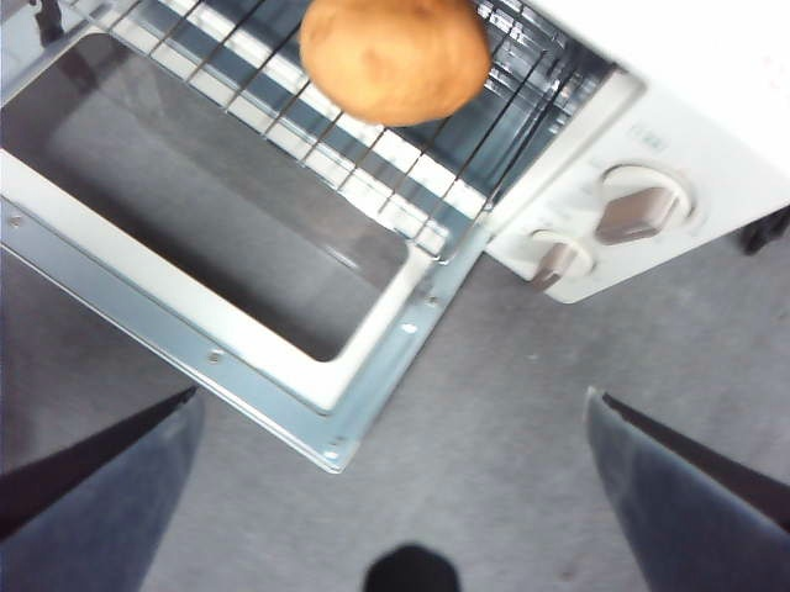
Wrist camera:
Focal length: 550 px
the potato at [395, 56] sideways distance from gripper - Left by 0.3 cm.
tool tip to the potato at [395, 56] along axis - 13.0 cm.
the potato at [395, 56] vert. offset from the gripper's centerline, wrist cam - Up by 8.1 cm.
